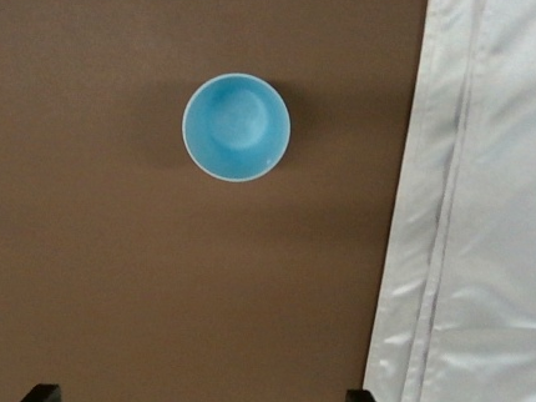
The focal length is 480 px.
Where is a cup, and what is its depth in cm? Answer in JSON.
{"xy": [236, 126], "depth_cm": 41.0}
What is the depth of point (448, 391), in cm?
48.8
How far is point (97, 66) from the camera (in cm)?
40.9
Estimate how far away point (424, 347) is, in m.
0.474
